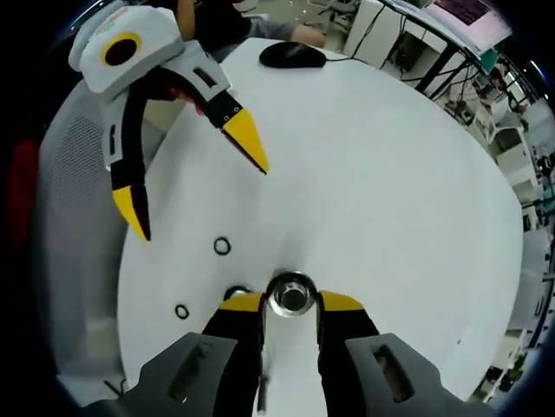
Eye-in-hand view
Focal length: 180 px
**Question:** Between the spot at pixel 394,350 and the spot at pixel 143,208, which is at greater depth?
**Answer:** the spot at pixel 143,208

**Question:** Between the spot at pixel 291,346 and the spot at pixel 403,179, which is at greater depth?
**Answer:** the spot at pixel 403,179

**Question:** Between the spot at pixel 419,255 and the spot at pixel 211,72, which is at greater depth?
**Answer:** the spot at pixel 419,255

**Question:** What depth would a depth sensor at the camera report for the spot at pixel 418,230? Round it.
**Answer:** about 8 inches

**Question:** Estimate how far the spot at pixel 143,208 lies from the spot at pixel 211,72 in the physical scene. Round it.
**Answer:** about 5 inches

